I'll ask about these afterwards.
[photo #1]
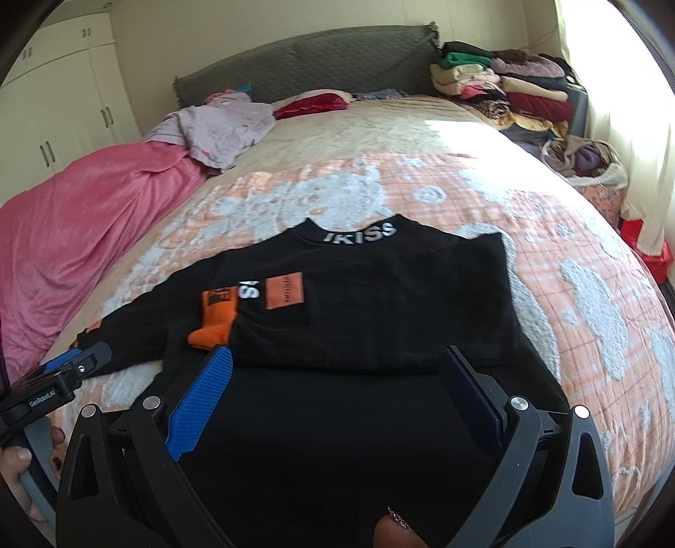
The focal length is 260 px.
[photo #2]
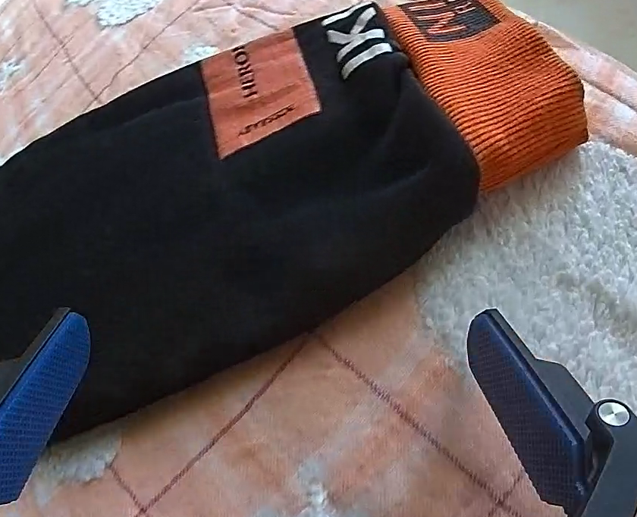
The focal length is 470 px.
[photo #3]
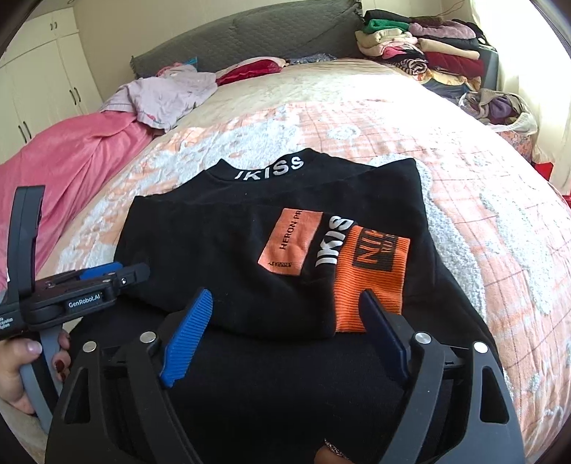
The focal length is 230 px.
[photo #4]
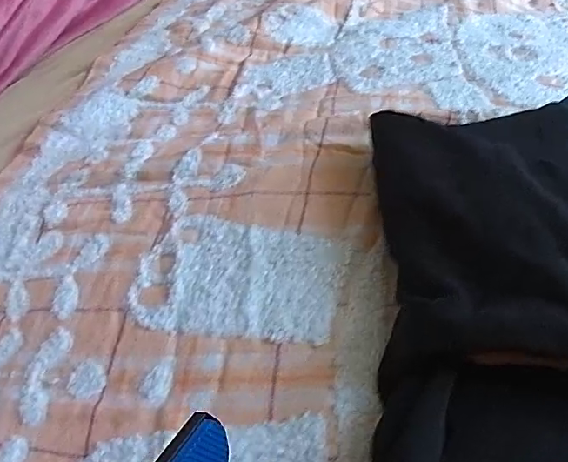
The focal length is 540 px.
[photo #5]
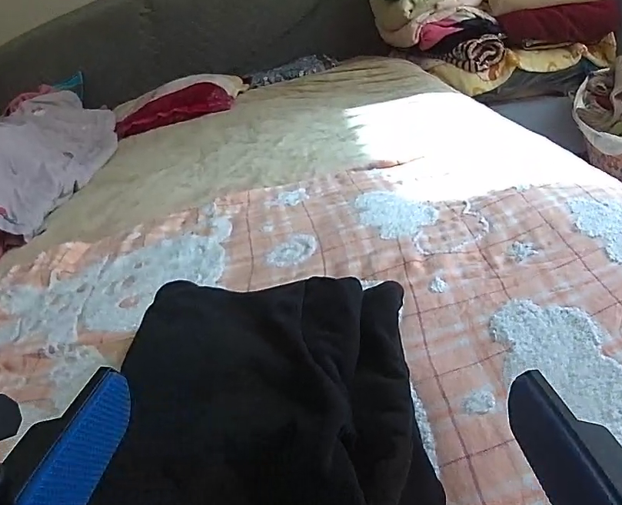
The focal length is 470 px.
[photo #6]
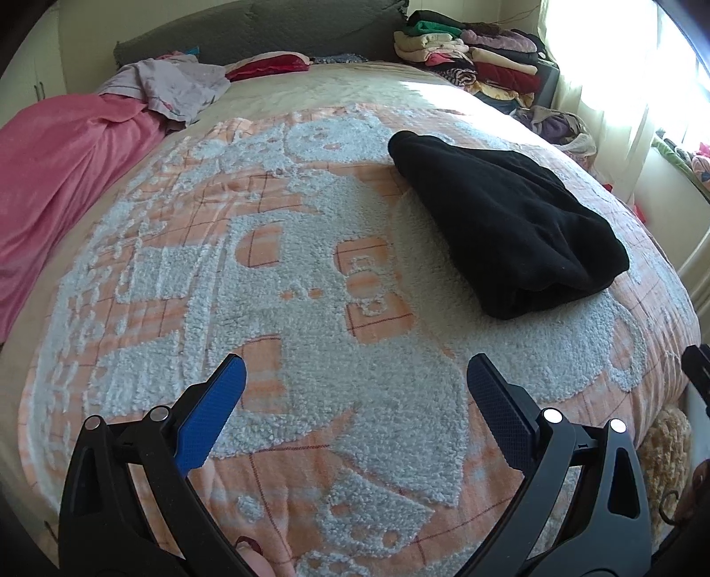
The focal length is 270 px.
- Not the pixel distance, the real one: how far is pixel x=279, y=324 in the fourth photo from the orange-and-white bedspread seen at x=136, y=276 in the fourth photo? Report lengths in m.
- Roughly 0.082 meters
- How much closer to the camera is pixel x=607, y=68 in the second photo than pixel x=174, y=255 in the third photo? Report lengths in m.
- 0.065 meters
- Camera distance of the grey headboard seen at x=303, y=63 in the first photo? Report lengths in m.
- Roughly 1.418 meters
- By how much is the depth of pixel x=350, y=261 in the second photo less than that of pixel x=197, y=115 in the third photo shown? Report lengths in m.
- 0.606 meters
